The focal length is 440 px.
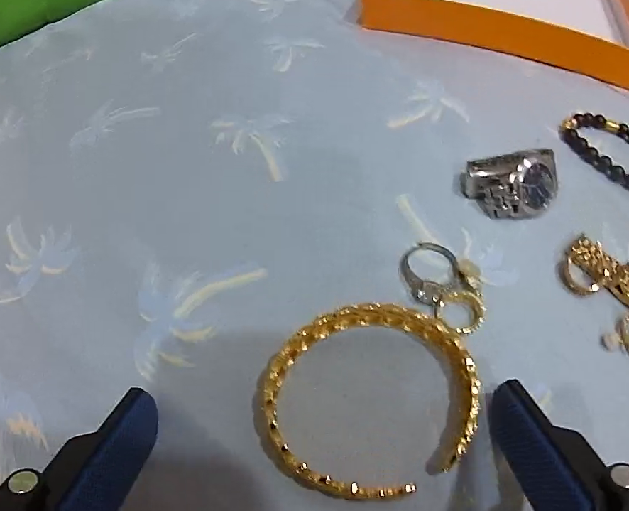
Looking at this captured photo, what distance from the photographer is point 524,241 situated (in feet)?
0.489

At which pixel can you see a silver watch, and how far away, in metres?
(515, 181), 0.150 metres

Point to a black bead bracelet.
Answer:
(621,156)

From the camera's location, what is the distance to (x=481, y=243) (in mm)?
149

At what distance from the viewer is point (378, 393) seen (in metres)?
0.117

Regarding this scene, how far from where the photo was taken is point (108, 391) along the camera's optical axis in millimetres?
118

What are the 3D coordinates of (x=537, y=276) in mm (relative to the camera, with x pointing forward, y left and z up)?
(140, -78, -7)

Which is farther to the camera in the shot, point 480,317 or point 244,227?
point 244,227

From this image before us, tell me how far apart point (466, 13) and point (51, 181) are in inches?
10.07

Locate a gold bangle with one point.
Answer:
[369,403]

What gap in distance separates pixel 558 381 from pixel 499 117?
13.7 cm

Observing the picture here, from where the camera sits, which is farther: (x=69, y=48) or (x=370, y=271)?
(x=69, y=48)

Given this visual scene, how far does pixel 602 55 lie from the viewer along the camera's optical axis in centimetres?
21.5

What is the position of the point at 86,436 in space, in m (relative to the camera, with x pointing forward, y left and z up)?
(0.082, 0.051, -0.040)

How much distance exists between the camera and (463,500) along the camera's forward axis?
0.096 metres

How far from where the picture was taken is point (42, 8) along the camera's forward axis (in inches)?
13.06

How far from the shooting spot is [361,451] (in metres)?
0.107

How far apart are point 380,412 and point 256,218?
0.083 metres

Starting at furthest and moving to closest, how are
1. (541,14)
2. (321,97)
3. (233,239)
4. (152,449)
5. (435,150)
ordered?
1. (541,14)
2. (321,97)
3. (435,150)
4. (233,239)
5. (152,449)

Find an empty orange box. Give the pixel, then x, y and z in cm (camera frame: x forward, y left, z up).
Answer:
(503, 14), at (22.5, -11.7, 15.1)

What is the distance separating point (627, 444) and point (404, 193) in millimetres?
122
